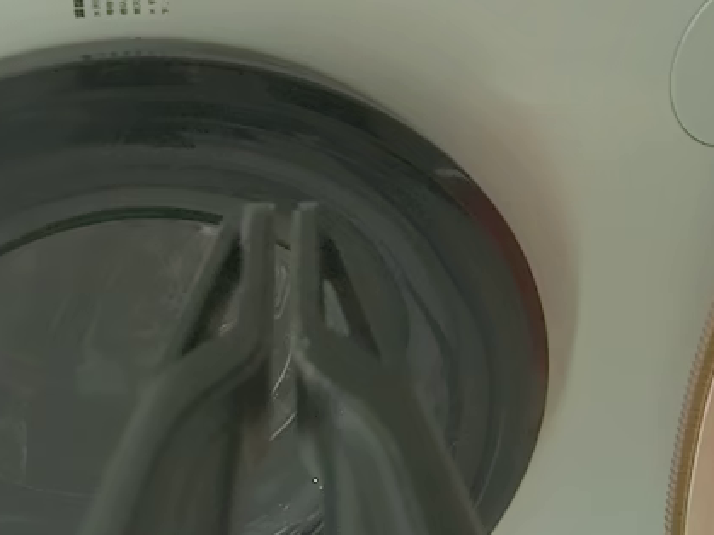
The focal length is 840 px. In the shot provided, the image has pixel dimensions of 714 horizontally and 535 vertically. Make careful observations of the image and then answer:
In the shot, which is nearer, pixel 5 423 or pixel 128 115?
pixel 128 115

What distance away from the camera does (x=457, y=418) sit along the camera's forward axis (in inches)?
19.70

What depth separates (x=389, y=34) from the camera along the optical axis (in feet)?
1.418

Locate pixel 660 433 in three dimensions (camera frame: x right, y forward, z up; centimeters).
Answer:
(21.0, 60.2, -11.5)

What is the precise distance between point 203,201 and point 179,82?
71 millimetres

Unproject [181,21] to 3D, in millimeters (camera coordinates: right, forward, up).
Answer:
(-87, 403, 121)

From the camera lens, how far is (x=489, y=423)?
20.47 inches

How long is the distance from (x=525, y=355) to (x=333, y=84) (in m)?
0.202

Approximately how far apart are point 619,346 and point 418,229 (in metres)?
0.182

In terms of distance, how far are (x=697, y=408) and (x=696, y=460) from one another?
0.039 meters

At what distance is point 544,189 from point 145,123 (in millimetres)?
232

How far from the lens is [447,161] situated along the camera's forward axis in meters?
0.446

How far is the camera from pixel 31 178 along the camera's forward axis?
412 millimetres

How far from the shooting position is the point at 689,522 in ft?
1.774

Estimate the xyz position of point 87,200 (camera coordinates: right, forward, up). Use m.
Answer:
(-0.141, 0.430, 0.035)

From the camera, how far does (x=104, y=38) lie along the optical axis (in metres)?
0.398

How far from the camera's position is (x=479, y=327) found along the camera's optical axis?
0.494m

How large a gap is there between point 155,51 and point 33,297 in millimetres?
167

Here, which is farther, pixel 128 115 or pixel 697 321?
pixel 697 321

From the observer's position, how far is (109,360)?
52.2 cm
